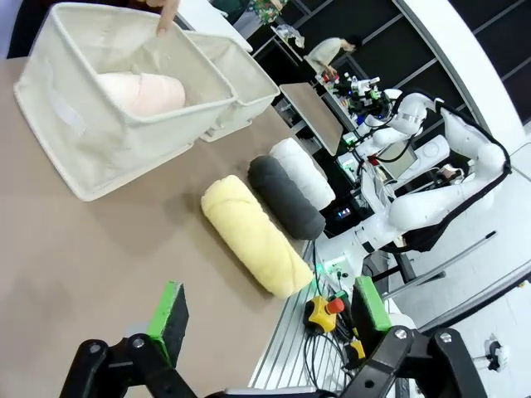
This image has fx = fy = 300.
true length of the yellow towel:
21.2 centimeters
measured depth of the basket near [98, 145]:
27.9 centimeters
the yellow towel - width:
7.5 centimeters
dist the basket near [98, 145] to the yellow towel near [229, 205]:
21.1 centimeters
